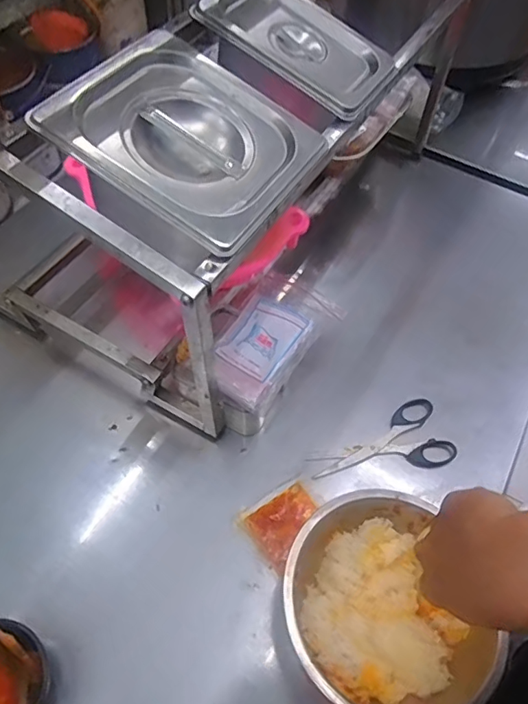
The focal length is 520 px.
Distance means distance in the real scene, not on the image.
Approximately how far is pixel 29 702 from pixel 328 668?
224 mm

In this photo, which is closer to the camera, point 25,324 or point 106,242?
point 106,242

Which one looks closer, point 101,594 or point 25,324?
point 101,594

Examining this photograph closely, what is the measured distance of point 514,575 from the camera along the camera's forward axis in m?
0.26

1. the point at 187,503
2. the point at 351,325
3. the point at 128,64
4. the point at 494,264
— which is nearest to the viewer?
the point at 128,64

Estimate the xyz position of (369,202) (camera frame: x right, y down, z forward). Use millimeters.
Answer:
(170, -238, 842)

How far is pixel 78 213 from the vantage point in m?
0.37

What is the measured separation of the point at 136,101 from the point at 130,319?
25.9cm

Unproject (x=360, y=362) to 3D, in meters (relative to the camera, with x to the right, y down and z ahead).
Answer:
(0.112, 0.012, 0.603)

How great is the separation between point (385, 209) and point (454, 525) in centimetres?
63.2

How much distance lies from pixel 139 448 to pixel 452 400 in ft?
1.13

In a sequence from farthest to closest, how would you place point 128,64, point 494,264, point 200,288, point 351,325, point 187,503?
point 494,264
point 351,325
point 187,503
point 128,64
point 200,288

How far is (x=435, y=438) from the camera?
54.5cm

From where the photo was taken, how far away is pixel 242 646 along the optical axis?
0.45m

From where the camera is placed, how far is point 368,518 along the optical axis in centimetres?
45.6

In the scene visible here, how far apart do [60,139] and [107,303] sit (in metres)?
0.28

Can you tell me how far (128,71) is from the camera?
0.43 metres

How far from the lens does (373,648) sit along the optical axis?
0.41 m

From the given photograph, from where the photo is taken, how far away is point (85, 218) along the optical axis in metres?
0.37

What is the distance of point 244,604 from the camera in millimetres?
461

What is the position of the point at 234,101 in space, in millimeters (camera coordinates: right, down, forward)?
(-25, -211, 453)

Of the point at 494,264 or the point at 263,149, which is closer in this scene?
the point at 263,149

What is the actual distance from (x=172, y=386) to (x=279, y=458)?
135 millimetres
